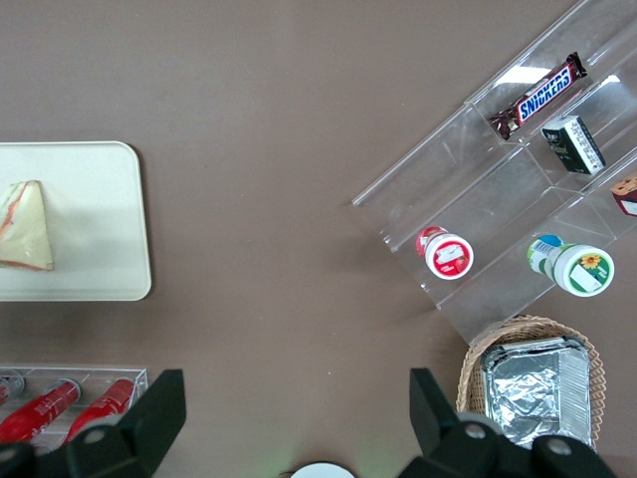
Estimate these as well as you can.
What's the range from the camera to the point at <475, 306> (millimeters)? about 606 mm
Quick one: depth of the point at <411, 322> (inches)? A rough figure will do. about 26 in
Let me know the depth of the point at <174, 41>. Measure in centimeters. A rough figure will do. about 57 cm
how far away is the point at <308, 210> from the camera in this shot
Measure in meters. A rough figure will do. about 0.62 m
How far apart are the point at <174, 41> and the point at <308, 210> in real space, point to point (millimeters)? about 310 mm
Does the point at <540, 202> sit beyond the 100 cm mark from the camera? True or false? false
